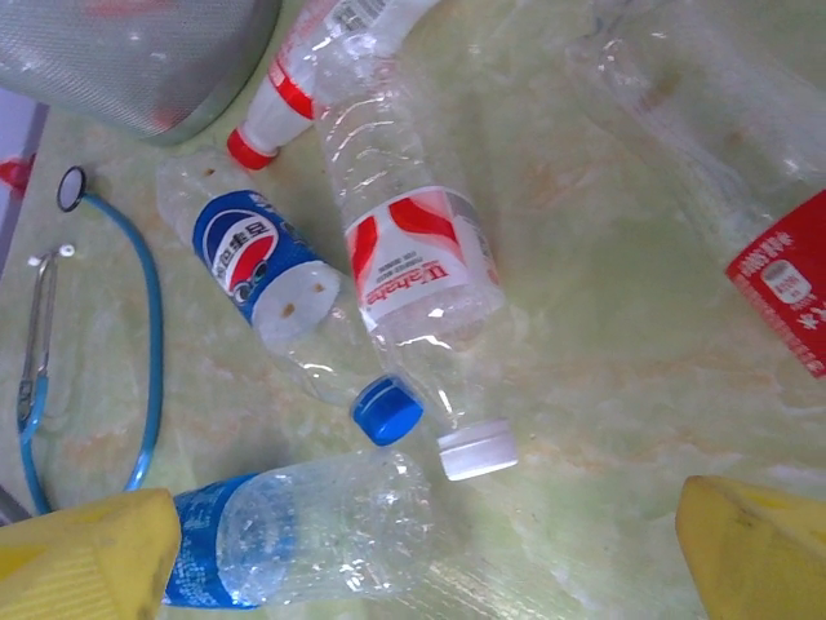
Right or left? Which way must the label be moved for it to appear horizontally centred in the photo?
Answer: left
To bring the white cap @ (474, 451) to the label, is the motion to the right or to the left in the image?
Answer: right
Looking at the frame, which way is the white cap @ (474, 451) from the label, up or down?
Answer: down
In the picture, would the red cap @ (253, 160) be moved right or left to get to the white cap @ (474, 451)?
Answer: right
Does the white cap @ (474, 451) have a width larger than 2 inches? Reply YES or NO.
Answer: NO
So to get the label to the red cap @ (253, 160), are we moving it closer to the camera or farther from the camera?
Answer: farther
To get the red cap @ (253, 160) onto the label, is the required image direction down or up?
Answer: down
